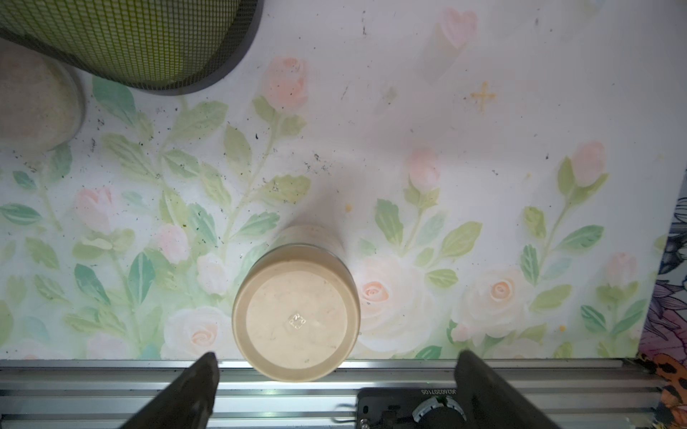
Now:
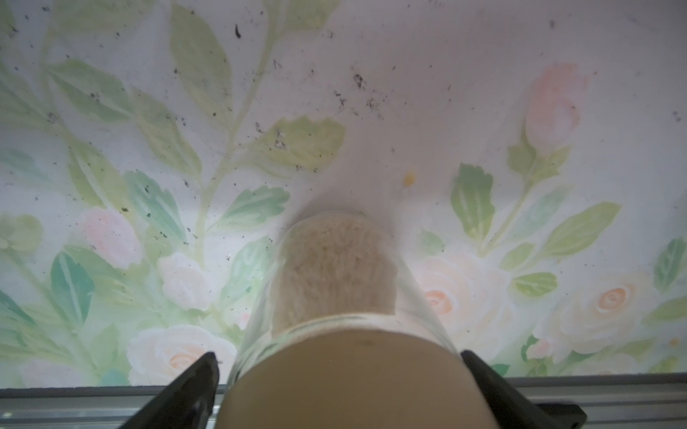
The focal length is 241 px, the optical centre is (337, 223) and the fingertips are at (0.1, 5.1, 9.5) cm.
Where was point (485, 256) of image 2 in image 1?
[403, 257]
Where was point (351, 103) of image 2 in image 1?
[313, 168]
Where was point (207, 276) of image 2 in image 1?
[226, 269]
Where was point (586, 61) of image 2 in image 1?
[434, 147]
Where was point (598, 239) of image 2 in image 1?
[475, 245]
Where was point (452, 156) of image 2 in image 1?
[371, 194]
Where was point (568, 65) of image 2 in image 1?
[426, 149]
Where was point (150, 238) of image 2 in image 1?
[196, 243]
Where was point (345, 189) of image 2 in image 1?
[311, 213]
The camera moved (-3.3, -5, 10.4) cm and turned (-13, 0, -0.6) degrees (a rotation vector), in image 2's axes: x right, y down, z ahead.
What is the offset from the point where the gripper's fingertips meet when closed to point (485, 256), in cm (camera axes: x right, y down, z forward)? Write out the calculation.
Same point in image 1: (403, 257)
Lens distortion: small
Corrected for the turn = (403, 257) rotated by (13, 0, 0.6) degrees = (403, 203)
Shift in x = 403 - 485 = -82 px
Pixels from centre = 403 - 337 = 66 px
Depth = (focal length * move right - pixels from centre * move ahead) / shift = (241 * (-3.3) - 66 * 10.4) / (-82) = (-795.3 - 686.4) / (-82) = -1481.7 / (-82) = 18.1 cm
Right of the camera ~ 11.2 cm
Down from the camera ~ 2.3 cm
Offset = (right, down, depth) - fingertips = (11.2, 2.3, 18.1) - (0.1, 5.1, 9.5) = (11.1, -2.8, 8.6) cm
Between the fingers? no
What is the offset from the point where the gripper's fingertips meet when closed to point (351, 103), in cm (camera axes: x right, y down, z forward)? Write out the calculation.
Same point in image 1: (313, 168)
Lens distortion: small
Corrected for the turn = (313, 168) rotated by (13, 0, 0.6) degrees = (312, 106)
Shift in x = 312 - 351 = -39 px
Pixels from centre = 312 - 337 = -25 px
Depth = (focal length * move right - pixels from centre * move ahead) / shift = (241 * (-3.3) - (-25) * 10.4) / (-39) = (-795.3 - (-260)) / (-39) = -535.3 / (-39) = 13.7 cm
Right of the camera ~ 0.8 cm
Down from the camera ~ -6.4 cm
Offset = (right, down, depth) - fingertips = (0.8, -6.4, 13.7) - (0.1, 5.1, 9.5) = (0.7, -11.5, 4.2) cm
Between the fingers? no
